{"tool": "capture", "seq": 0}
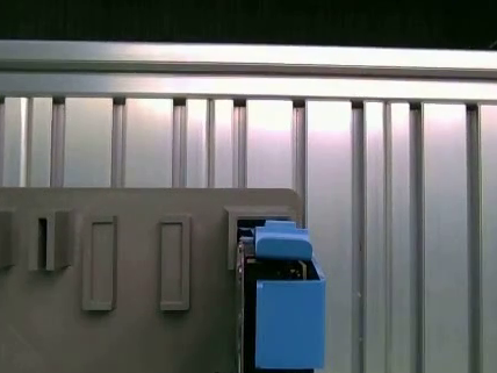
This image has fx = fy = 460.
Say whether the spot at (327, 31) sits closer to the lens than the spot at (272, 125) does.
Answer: nope
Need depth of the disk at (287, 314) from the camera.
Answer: about 12.4 centimetres
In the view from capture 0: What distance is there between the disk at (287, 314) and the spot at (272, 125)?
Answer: about 19.7 centimetres
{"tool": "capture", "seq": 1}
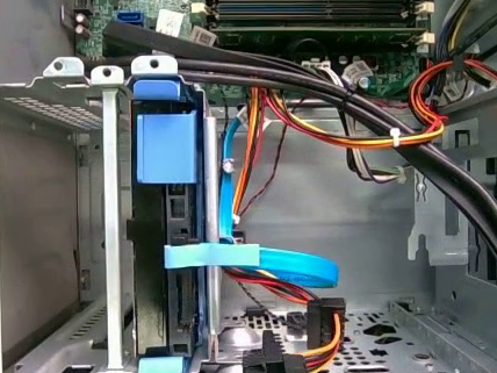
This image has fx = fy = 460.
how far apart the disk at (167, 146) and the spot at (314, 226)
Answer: about 18.4 centimetres
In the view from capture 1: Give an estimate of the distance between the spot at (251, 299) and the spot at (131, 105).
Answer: about 19.3 centimetres
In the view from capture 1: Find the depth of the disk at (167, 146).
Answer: about 17.4 centimetres
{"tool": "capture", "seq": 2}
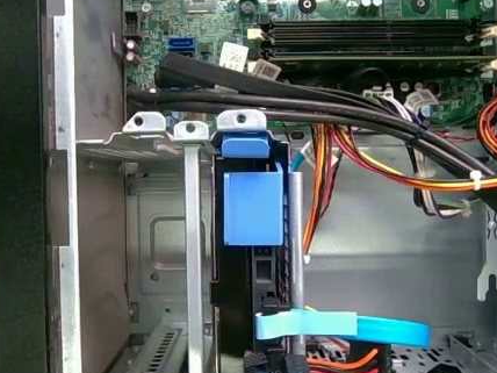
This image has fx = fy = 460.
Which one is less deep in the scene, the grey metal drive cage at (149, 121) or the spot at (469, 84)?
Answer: the grey metal drive cage at (149, 121)
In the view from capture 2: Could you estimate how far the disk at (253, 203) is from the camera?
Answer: about 16.3 centimetres
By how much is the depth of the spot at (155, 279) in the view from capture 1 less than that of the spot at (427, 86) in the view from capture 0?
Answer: 13.3 centimetres
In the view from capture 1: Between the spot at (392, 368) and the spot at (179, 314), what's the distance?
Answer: about 11.5 centimetres
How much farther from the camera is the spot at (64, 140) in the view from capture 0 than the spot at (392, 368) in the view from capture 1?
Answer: 7.4 centimetres
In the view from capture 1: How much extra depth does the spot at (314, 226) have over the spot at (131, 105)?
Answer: about 15.7 centimetres
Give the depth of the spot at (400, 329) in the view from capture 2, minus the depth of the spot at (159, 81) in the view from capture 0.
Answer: -14.1 centimetres
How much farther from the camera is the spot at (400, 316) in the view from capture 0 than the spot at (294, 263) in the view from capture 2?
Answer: 13.1 centimetres
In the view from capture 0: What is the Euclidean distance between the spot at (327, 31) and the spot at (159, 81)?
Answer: about 88.1 centimetres
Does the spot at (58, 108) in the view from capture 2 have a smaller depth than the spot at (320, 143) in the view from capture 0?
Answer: yep
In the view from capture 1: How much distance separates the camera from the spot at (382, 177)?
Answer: about 29.5 centimetres
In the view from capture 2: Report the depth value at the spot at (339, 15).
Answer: about 30.4 centimetres
